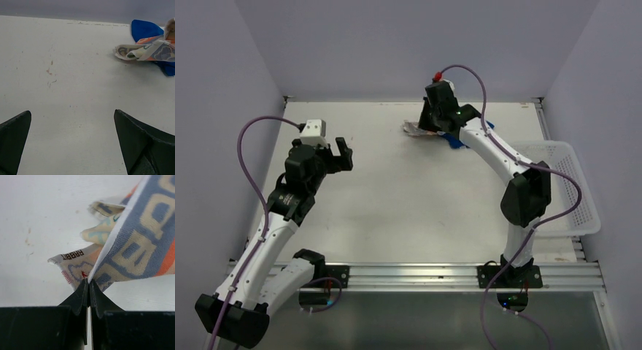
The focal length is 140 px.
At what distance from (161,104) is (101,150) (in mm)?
249

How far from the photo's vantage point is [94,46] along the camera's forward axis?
0.517m

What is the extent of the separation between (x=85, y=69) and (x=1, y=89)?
0.256 metres

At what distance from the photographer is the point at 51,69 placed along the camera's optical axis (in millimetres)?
442

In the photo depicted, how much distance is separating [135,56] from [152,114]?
0.189 metres

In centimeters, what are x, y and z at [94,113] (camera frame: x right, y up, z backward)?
(2.1, -7.5, -41.0)

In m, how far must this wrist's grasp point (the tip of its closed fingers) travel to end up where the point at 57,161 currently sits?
0.252

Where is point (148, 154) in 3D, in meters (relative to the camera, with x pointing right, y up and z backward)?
(0.034, -0.037, -0.079)

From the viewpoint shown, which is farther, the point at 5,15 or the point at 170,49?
the point at 5,15

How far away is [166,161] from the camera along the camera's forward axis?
64 mm

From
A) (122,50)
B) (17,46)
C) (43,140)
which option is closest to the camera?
(43,140)

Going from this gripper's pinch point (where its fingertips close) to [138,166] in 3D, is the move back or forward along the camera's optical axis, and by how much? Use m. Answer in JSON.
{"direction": "back", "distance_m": 0.055}

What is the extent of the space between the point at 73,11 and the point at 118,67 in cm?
29.2

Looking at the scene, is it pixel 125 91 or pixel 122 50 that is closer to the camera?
pixel 125 91

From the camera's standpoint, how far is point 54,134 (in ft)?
1.191

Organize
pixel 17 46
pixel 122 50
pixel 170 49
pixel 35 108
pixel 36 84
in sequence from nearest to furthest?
1. pixel 170 49
2. pixel 35 108
3. pixel 36 84
4. pixel 17 46
5. pixel 122 50

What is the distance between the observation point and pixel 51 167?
0.330 m

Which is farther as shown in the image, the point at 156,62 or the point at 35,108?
the point at 156,62

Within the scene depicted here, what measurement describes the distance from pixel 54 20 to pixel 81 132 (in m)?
0.415

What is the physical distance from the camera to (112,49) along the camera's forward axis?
1.731 ft

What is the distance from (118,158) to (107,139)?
0.055 m

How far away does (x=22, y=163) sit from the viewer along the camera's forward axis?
12.63 inches

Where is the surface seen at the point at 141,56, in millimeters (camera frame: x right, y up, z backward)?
(149, 87, -399)

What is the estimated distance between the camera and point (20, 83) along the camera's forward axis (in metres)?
0.401

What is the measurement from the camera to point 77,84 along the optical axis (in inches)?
17.28

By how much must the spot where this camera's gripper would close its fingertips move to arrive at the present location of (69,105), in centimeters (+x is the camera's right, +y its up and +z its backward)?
(-3.6, -2.7, -25.7)

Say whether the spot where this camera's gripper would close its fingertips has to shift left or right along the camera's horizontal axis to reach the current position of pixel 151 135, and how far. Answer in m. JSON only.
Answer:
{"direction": "right", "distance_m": 0.052}
